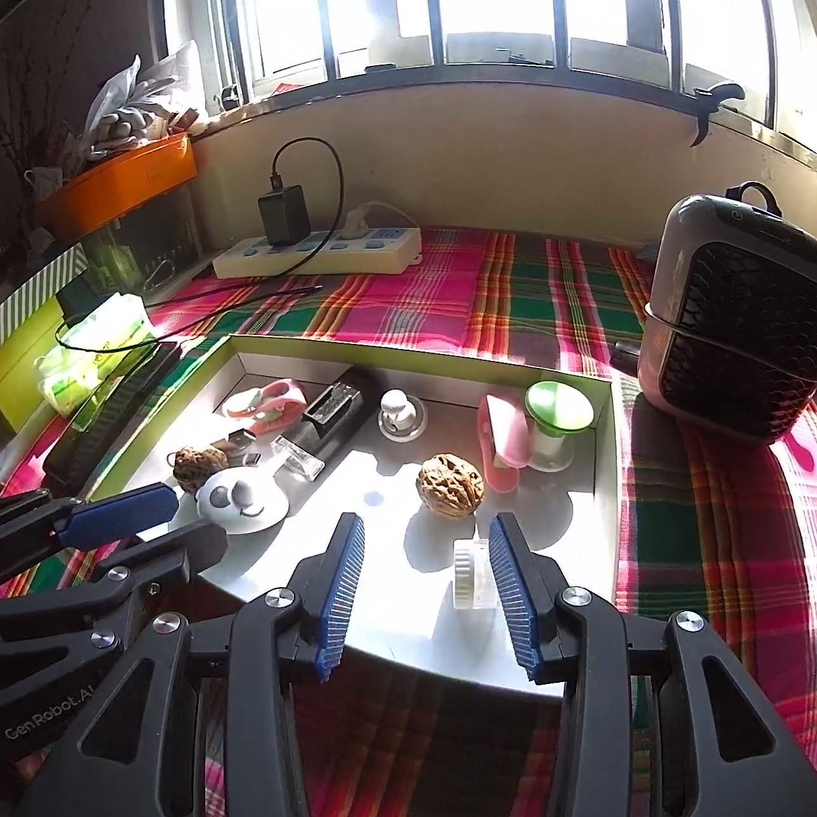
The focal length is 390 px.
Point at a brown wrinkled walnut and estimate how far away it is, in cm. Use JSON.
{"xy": [449, 484], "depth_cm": 16.1}
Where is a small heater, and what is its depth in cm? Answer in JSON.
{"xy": [748, 304], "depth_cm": 13.2}
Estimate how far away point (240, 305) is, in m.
0.33
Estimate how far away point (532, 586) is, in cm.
8.2
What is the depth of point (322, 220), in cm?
47.0
